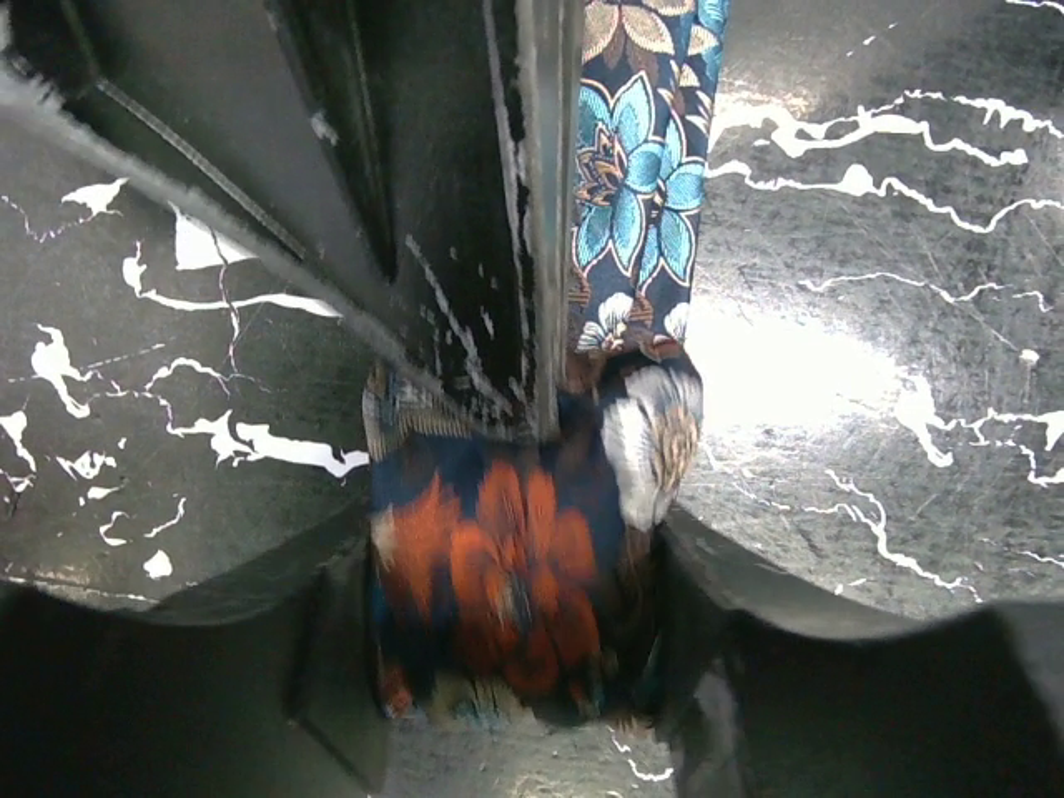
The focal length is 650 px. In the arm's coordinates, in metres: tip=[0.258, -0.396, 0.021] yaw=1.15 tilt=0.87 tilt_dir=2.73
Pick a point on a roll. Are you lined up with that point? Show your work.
Roll: pixel (507, 566)
Where the gripper would land if it went straight down: (526, 489)
Error right in the picture ~ -0.002 m
Error up in the picture ~ -0.006 m
Picture right, in the arm's axes = (cos(yaw), sin(yaw)) = (cos(1.15), sin(1.15)) = (0.408, 0.913)
Picture up, in the arm's axes = (-sin(yaw), cos(yaw)) = (-0.913, 0.408)
Move = error right * picture right + error up * picture up = -0.002 * (0.408, 0.913) + (-0.006) * (-0.913, 0.408) = (0.005, -0.004) m
New position = tip + move = (0.258, -0.396) + (0.005, -0.004) = (0.263, -0.400) m
Distance to move = sqrt(0.005**2 + (-0.004)**2) = 0.006 m
Lined up (within 0.02 m)? 0.006 < 0.02, so yes
